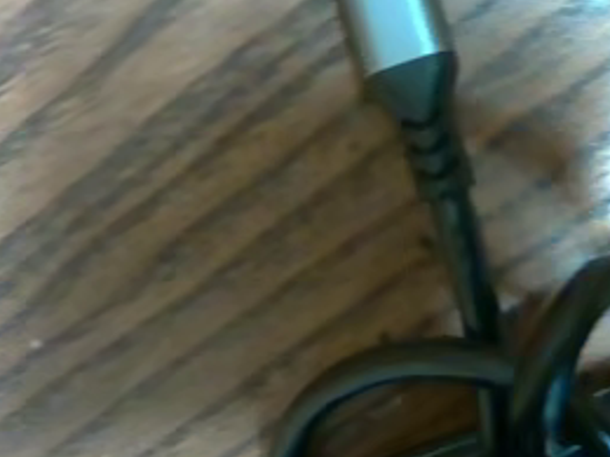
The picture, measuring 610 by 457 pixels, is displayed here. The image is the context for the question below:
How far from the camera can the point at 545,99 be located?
0.10 meters

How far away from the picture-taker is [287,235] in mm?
106

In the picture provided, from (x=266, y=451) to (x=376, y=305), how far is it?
2.8 cm

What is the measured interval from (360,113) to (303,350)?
1.34 inches

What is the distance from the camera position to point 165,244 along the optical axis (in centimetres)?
10.9

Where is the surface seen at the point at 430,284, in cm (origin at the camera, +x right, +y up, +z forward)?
(1.7, -0.8, 10.4)

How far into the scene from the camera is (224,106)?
103mm

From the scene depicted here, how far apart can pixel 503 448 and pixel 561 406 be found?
1.2cm

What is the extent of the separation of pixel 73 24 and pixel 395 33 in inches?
1.59

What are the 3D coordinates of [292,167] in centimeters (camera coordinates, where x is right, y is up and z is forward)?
(-0.1, 0.8, 10.3)

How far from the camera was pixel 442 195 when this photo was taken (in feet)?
0.32

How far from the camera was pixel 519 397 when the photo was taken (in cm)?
8.9

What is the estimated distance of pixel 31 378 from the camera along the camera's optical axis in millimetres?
118

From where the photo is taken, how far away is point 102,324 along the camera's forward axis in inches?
4.47

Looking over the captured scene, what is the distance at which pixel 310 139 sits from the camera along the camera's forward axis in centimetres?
10.2

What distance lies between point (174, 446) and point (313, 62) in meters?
0.06

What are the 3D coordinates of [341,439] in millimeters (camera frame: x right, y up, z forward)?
(5, -31, 111)

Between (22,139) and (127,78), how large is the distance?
16 mm
